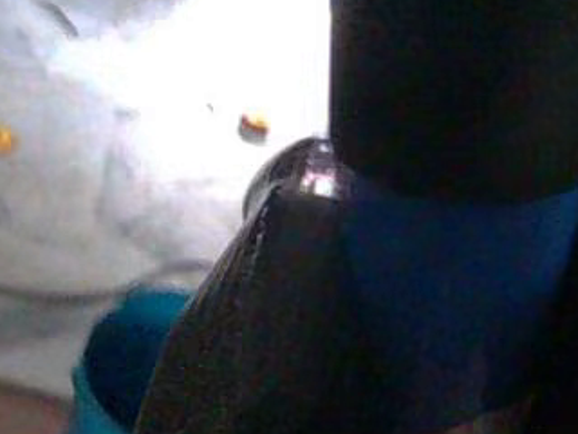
distance from camera to point [546, 393] = 74 mm
camera depth of point [262, 335] = 63 mm
sensor-to-point [559, 73] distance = 54 mm
depth to point [450, 313] = 66 mm
point [335, 47] range from camera = 61 mm
point [568, 310] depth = 70 mm
